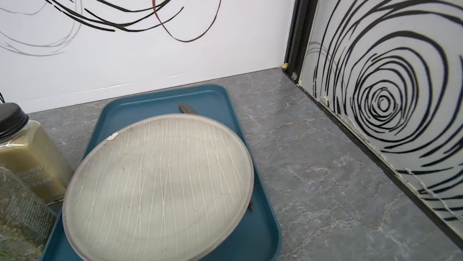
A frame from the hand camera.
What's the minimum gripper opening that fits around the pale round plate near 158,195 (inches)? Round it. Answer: ~8 inches
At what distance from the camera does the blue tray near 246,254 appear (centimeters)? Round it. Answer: ~19 centimeters
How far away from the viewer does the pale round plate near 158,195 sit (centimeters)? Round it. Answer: ~23 centimeters
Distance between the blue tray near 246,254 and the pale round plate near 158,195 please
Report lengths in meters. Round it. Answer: ~0.11 meters
